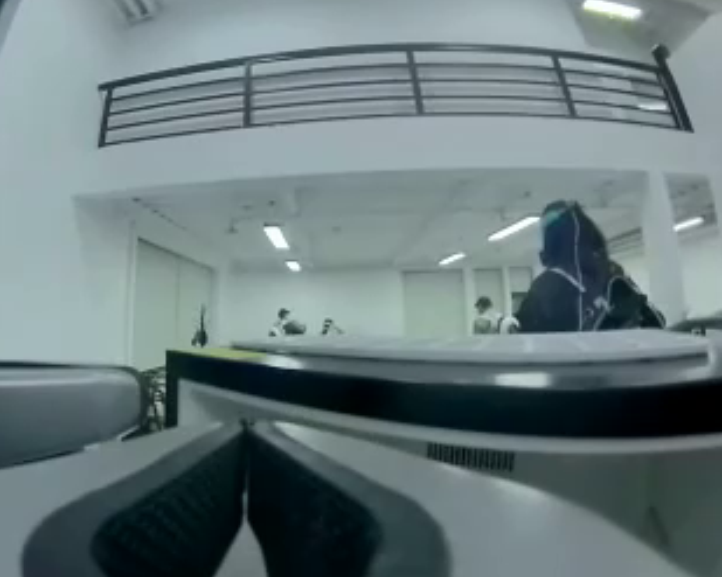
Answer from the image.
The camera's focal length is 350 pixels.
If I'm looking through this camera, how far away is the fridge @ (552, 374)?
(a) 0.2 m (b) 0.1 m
a
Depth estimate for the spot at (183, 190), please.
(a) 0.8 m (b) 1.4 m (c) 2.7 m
c
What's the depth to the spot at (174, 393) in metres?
0.3 m.
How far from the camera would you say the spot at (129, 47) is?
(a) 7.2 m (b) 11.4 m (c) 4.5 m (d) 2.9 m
d
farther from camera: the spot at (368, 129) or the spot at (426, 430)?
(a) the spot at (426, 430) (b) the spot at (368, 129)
b
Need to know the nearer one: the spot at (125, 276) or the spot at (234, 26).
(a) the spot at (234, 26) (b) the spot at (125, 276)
a
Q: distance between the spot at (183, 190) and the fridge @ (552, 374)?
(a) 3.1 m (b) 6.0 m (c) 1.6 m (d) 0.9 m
a
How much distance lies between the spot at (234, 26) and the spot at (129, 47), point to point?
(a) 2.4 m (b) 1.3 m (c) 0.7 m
b
